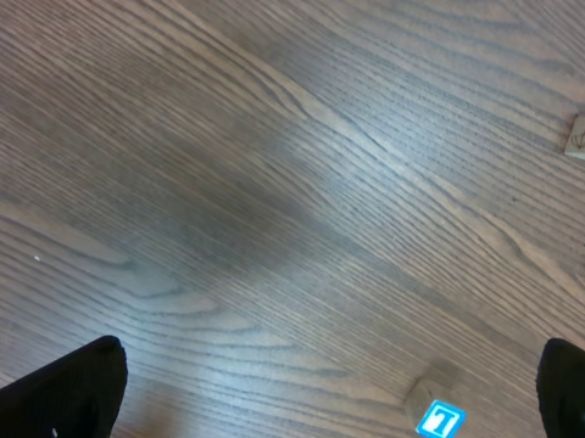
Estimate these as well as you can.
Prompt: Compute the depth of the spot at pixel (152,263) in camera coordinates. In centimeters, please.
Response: 28.5 cm.

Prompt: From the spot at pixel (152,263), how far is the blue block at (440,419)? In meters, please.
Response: 0.239 m.

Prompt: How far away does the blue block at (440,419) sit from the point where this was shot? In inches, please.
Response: 11.2 in.

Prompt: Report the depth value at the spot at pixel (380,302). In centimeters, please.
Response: 29.8 cm.

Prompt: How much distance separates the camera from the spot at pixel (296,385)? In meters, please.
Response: 0.309 m.

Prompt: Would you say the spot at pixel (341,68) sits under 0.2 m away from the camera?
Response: No.

